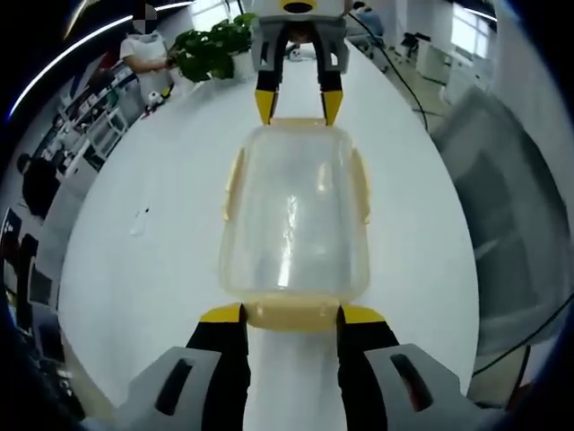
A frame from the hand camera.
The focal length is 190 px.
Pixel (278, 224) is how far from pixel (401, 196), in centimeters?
Estimated: 18.8 centimeters.
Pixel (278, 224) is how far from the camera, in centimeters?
Roughly 20.8 centimeters.
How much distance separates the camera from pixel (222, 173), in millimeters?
Somewhere near 321 millimeters.
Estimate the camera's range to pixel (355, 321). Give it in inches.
I'd estimate 3.2 inches.
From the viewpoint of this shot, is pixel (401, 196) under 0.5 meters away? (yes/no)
yes
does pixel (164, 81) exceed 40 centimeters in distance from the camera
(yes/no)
yes
